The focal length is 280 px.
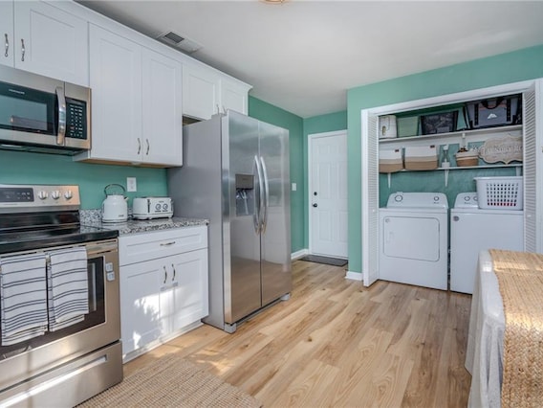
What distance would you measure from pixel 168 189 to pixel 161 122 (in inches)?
26.5

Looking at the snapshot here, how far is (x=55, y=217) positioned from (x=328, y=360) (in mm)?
2072

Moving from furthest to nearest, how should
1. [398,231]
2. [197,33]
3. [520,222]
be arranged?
[398,231] > [520,222] > [197,33]

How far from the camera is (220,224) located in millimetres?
2286

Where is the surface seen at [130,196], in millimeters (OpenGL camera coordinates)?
(-1249, 64, -2409)

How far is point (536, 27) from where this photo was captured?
236 cm

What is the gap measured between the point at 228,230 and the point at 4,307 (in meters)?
1.38

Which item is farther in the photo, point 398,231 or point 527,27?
point 398,231

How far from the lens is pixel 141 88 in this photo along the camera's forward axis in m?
2.13

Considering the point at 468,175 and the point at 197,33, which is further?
the point at 468,175

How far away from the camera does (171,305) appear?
2.07m

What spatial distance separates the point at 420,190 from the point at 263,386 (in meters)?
3.24

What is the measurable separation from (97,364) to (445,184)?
4033 mm

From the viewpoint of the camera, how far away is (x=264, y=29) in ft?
7.22

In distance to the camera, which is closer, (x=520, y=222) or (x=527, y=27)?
(x=527, y=27)

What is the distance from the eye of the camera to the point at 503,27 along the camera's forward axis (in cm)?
235

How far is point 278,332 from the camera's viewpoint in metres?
2.30

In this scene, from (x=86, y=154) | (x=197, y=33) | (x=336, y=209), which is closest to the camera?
(x=86, y=154)

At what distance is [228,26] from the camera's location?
215cm

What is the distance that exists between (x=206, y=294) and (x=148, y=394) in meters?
0.87

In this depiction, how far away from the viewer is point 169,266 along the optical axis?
2.06 metres

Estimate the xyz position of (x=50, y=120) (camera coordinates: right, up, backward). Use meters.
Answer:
(-1.34, 0.51, -1.63)

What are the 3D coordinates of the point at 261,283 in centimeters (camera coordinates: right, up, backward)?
(-10, -73, -260)
